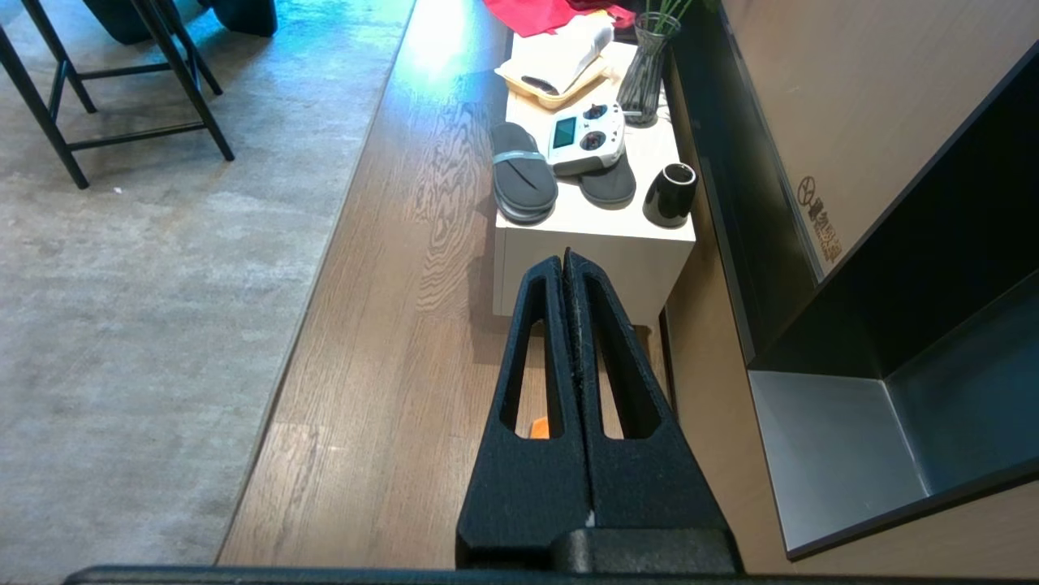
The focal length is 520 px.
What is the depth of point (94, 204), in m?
1.476
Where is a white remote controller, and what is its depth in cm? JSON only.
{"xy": [586, 140], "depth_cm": 104.3}
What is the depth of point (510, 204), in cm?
97.8
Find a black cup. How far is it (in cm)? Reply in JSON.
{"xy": [669, 196], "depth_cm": 97.0}
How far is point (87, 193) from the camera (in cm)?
150.0
